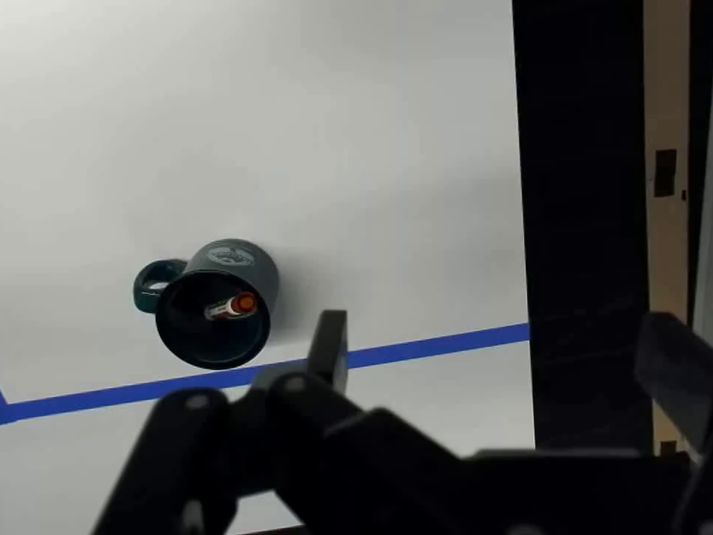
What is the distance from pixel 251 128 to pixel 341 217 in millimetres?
122

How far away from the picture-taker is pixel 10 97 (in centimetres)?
51.8

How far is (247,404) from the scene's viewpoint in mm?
118

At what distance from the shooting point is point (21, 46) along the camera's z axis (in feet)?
1.640

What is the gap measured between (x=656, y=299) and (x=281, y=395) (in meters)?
1.602

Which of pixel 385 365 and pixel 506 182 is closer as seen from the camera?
pixel 506 182

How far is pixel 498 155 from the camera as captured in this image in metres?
0.536

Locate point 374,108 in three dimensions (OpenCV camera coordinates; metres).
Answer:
(0.018, -0.152, 0.518)

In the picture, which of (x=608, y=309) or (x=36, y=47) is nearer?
(x=36, y=47)

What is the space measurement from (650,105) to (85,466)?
52.59 inches

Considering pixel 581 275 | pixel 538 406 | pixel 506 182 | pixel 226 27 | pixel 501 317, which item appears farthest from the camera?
pixel 538 406

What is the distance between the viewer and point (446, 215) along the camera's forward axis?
1.842 feet

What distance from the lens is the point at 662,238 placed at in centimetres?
139.3

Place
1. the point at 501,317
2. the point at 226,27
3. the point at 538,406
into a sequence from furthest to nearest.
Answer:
the point at 538,406, the point at 501,317, the point at 226,27

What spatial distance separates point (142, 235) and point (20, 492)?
0.409 metres

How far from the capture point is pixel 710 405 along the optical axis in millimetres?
121

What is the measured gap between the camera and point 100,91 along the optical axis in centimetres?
51.5

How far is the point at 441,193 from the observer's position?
1.813ft

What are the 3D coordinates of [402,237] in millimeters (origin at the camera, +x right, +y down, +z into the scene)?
(49, -32, 573)

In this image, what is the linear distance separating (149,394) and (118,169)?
0.271m

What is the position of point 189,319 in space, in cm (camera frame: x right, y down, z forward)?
(-16.6, 5.3, 55.7)

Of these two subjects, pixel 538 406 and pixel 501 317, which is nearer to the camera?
pixel 501 317

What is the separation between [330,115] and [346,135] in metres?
0.024
